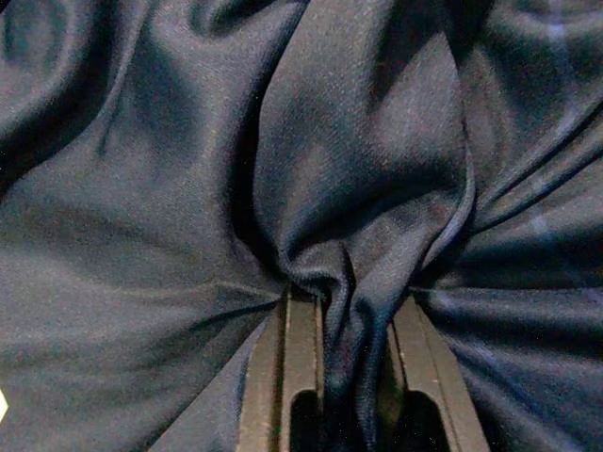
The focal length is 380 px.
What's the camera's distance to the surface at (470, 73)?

9.0 cm, roughly.

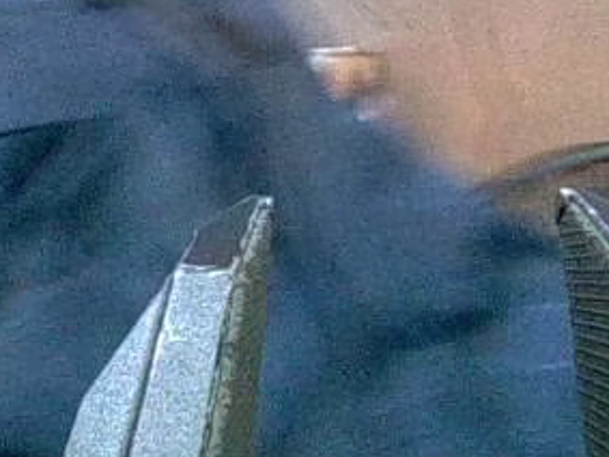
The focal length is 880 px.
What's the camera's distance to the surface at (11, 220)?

24.4 cm, roughly.

